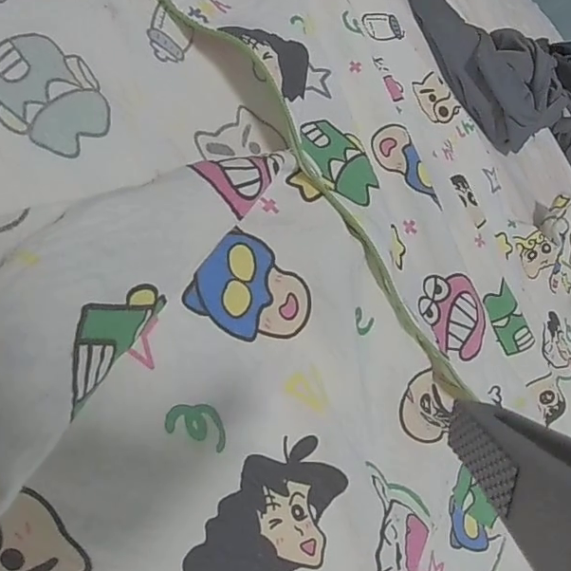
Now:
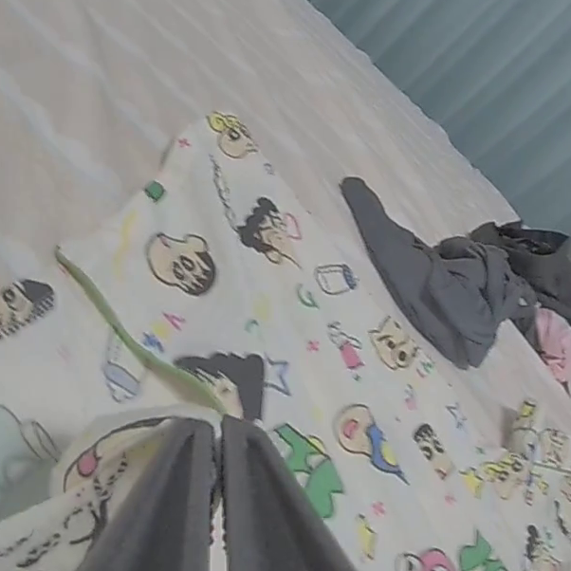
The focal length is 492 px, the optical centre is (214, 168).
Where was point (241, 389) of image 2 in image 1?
[283, 66]
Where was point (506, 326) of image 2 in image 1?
[546, 135]
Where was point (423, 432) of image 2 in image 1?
[458, 181]
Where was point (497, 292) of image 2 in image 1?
[543, 91]
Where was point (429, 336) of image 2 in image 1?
[470, 108]
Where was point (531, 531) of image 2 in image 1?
[553, 317]
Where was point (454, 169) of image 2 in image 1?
out of view
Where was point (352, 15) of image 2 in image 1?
out of view
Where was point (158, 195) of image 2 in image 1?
out of view
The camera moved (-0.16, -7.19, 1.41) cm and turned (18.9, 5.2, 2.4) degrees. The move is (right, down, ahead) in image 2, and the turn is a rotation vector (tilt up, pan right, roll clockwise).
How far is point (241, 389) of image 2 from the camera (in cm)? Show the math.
Match in image 1: (283, 66)
Lens distortion: too large to triangulate
Estimated depth ≈ 20.9 cm
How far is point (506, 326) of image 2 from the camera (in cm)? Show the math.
Match in image 1: (546, 135)
Lens distortion: too large to triangulate
Estimated depth ≈ 55.4 cm
